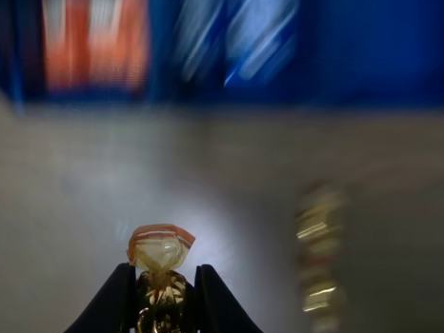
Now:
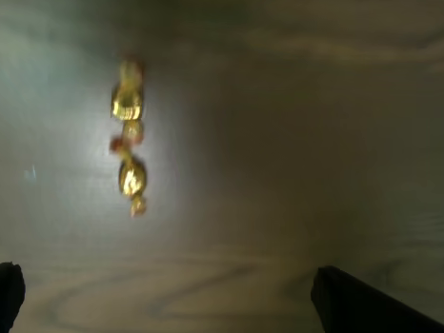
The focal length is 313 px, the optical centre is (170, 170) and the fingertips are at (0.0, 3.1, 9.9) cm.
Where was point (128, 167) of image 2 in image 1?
[313, 281]
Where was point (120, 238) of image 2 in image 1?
out of view
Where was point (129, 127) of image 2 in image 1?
[316, 245]
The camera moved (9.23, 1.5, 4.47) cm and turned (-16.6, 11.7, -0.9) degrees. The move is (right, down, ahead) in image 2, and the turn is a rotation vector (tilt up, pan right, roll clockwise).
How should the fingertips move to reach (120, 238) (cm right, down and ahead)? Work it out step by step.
Match in image 1: out of view, so can't triangulate
Estimated depth ≈ 25.4 cm
Right of the camera = (x - centre x) * depth / focal length = (120 - 170) * 25.4 / 313 = -4.1 cm
Down from the camera = (y - centre y) * depth / focal length = (238 - 170) * 25.4 / 313 = 5.5 cm
Offset = (right, down, depth) - fingertips = (-4.1, 5.5, 25.4) - (0.0, 3.1, 9.9) = (-4.1, 2.4, 15.5) cm
Is that point where the fingertips would close? no
